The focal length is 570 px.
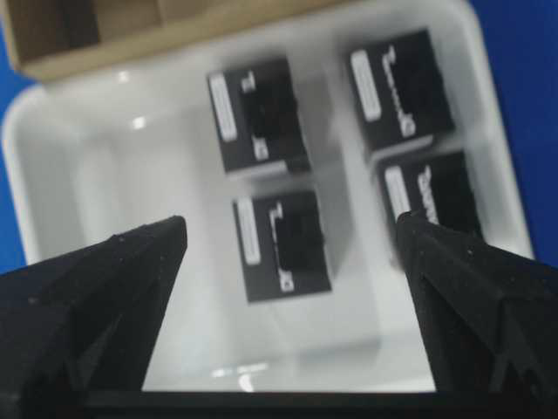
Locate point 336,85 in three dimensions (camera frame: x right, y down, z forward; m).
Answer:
(0.039, -0.084, 0.361)

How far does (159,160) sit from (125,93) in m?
0.048

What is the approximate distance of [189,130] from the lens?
0.372 m

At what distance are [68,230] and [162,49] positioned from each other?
0.441ft

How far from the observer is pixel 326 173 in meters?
0.362

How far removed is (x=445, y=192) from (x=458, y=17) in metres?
0.101

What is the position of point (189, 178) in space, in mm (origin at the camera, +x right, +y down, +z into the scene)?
(-56, -25, 372)

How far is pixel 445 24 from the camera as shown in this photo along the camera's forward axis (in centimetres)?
32.8

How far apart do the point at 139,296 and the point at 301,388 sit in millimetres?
260

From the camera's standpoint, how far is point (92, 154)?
38.0 centimetres

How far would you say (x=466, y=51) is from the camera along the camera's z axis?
32.3 centimetres

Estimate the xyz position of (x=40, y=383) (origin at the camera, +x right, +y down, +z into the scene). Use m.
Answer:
(-0.033, 0.023, 0.080)

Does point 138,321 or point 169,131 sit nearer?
point 138,321

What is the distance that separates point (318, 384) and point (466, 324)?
248mm

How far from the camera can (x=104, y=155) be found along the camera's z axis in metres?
0.379

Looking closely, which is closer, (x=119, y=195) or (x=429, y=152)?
(x=429, y=152)

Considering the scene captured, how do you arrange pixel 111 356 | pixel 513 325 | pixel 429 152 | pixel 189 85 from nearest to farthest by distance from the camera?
pixel 513 325
pixel 111 356
pixel 429 152
pixel 189 85

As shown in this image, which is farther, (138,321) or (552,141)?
(552,141)

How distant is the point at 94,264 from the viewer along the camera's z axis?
108 millimetres

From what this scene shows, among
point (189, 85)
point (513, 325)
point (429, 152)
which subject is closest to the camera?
point (513, 325)

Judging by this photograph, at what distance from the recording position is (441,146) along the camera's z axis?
1.013ft

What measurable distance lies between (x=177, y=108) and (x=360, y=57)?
12.9 centimetres

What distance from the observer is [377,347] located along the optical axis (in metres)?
0.358
